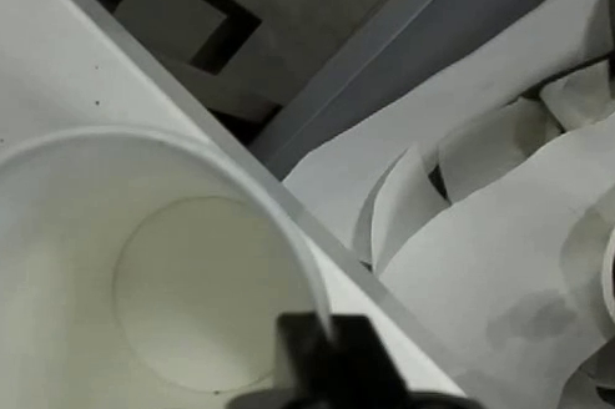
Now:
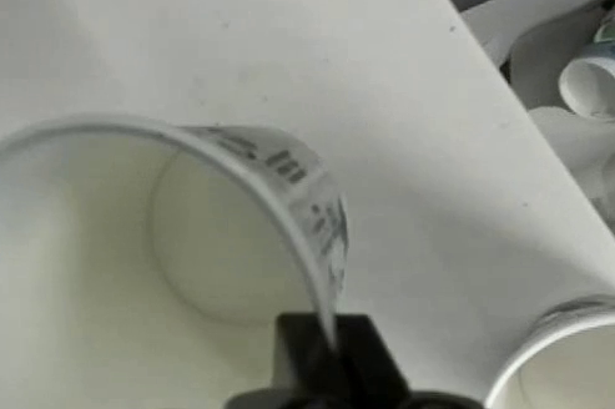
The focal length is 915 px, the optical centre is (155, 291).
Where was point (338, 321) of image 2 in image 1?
on the gripper
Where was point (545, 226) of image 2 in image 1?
hidden
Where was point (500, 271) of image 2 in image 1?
out of view
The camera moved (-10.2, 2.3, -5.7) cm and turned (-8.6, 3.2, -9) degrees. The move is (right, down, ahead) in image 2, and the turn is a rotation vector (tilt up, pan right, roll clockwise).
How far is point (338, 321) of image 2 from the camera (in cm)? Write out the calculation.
Match in image 1: it moves with the camera, so can't triangulate
Depth ≈ 16.3 cm
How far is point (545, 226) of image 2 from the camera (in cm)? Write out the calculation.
Match in image 1: hidden, so can't triangulate
Depth ≈ 36.2 cm
